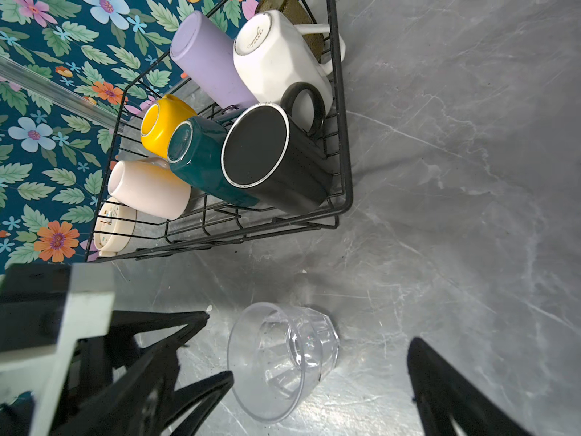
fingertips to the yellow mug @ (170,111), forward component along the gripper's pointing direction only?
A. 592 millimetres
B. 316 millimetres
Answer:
B
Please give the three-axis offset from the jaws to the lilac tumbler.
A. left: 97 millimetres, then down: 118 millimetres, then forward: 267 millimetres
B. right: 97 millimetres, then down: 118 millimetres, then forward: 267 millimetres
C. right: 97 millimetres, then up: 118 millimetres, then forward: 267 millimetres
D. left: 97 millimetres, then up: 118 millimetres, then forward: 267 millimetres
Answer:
D
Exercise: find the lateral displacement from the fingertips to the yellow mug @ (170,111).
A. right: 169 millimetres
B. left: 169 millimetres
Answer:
B
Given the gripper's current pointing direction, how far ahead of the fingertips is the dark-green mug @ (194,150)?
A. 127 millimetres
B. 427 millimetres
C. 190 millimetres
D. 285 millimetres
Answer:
C
